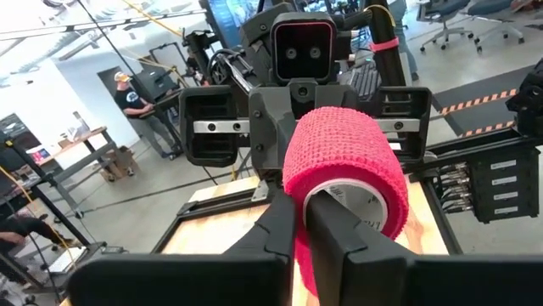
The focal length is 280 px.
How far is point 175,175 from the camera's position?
3.882m

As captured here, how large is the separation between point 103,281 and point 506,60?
3949 millimetres

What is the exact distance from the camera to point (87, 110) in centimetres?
473.6

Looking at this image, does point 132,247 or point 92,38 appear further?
point 92,38

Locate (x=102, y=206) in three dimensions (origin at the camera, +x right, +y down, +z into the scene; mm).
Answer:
(-2477, 738, 3934)

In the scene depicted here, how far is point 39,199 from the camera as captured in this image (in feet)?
8.738

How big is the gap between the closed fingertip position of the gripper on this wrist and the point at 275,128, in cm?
9.4

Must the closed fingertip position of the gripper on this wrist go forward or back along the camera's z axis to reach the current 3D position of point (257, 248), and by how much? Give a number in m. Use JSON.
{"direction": "back", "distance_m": 0.049}

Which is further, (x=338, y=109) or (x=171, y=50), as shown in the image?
(x=171, y=50)

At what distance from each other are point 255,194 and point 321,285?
764 mm

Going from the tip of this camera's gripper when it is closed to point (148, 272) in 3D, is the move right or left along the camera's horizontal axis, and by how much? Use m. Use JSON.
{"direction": "left", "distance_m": 0.026}

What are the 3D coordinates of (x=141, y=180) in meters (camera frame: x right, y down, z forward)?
(-2.070, 0.388, 4.275)

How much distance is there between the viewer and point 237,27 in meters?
1.058

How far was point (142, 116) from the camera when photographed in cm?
393.0

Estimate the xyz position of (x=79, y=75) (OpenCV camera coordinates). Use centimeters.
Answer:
(-334.6, -138.4, 467.7)

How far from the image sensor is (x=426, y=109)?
0.207m

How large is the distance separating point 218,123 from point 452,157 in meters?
0.615

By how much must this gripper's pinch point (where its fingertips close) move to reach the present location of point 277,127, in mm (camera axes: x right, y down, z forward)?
(-8, -39, 79)

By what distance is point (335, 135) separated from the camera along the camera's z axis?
0.110 meters

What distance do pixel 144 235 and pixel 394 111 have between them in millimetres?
3006

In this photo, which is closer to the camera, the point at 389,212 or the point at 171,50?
the point at 389,212

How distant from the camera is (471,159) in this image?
24.20 inches

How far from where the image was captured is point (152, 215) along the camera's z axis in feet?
10.133

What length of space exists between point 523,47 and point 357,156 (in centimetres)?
419.3

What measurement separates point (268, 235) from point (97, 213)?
177.40 inches

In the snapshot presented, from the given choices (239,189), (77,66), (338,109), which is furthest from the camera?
(77,66)

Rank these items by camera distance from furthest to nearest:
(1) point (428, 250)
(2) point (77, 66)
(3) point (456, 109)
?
1. (2) point (77, 66)
2. (3) point (456, 109)
3. (1) point (428, 250)
